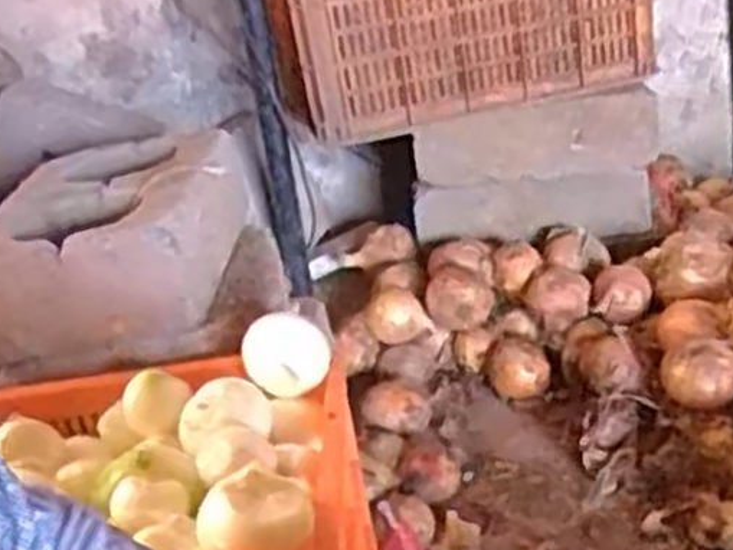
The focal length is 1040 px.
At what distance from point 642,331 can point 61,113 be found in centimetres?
92.0

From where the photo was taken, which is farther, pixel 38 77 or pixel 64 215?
pixel 38 77

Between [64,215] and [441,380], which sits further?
[441,380]

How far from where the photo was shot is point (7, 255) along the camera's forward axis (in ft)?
3.441

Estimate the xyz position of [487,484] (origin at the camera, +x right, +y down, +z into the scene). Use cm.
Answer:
(15.3, 26.2, 130.1)

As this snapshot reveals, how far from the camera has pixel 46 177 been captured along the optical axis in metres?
1.255

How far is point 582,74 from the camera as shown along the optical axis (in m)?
1.476

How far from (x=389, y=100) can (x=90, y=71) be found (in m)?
0.526

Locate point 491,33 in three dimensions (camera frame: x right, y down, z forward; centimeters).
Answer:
(17.4, -33.3, 142.5)

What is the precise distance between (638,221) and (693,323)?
0.255 meters

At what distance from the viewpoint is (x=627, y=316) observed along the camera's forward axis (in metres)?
1.405

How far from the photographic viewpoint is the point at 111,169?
4.113ft

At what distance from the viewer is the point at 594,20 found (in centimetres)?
144.5

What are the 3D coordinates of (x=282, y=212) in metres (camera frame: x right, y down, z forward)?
(-0.128, -0.098, 1.637)

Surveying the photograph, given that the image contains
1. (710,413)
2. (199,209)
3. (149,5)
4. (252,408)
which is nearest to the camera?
(252,408)

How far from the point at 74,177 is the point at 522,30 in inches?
24.82

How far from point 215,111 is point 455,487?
33.68 inches

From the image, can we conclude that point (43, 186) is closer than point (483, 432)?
Yes

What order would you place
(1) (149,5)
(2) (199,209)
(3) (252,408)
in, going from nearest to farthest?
1. (3) (252,408)
2. (2) (199,209)
3. (1) (149,5)

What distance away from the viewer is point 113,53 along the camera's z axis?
1.676 meters

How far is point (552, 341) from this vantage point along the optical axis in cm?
144.3

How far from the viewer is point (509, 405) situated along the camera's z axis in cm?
141.7

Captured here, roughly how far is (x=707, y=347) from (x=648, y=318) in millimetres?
134
